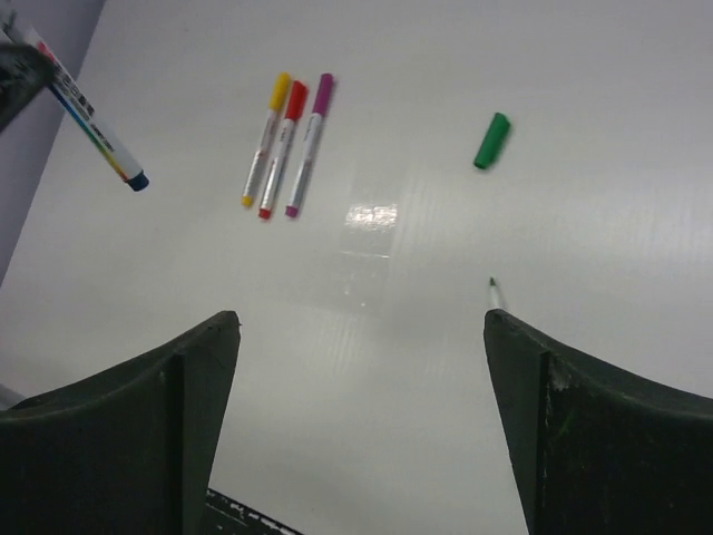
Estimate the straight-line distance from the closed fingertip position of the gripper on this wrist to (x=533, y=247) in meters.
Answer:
0.189

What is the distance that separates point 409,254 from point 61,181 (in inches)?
21.35

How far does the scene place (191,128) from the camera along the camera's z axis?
19.61 inches

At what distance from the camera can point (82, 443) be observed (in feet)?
0.220

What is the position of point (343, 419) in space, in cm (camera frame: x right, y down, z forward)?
(-1.5, 10.9, 32.5)

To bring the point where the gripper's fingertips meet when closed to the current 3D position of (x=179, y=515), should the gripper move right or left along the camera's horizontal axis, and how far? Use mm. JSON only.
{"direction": "left", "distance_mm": 42}

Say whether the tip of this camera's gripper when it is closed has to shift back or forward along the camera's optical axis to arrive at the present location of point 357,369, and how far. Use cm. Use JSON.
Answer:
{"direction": "forward", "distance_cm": 18.1}

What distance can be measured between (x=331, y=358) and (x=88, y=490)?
0.907 feet

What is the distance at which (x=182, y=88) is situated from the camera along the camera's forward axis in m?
0.527

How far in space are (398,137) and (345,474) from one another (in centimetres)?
26.7

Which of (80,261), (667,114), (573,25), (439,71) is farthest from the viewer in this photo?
(80,261)

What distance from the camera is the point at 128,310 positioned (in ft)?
1.535

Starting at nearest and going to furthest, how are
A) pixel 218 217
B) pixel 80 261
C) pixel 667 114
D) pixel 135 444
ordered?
pixel 135 444, pixel 667 114, pixel 218 217, pixel 80 261

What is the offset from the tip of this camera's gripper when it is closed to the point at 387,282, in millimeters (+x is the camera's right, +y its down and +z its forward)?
(19, -9, 188)

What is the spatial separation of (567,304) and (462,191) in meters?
0.111

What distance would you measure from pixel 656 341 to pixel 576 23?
0.236 m

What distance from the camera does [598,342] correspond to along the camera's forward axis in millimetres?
263

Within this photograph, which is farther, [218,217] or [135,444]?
[218,217]

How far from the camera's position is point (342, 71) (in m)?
0.414

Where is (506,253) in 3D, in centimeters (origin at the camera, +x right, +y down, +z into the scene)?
(9.8, -1.4, 30.2)

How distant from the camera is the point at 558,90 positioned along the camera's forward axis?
314 millimetres

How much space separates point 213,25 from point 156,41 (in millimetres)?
108

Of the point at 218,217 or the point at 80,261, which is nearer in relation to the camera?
the point at 218,217

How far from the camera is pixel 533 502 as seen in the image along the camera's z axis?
10.7 cm

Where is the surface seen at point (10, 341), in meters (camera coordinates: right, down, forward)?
(-0.458, 0.088, 0.559)

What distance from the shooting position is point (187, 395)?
106 millimetres

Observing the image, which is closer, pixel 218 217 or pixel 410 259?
pixel 410 259
